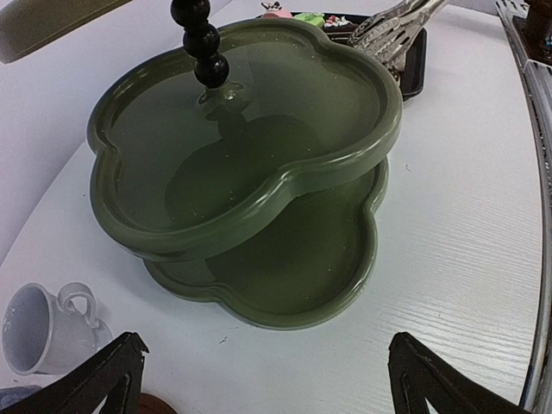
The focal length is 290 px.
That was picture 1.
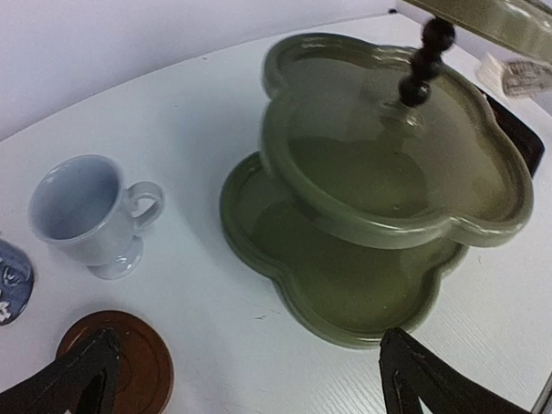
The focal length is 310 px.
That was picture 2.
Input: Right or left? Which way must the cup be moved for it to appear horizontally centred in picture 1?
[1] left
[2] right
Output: [2] right
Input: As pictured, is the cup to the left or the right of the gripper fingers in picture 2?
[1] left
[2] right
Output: [1] left
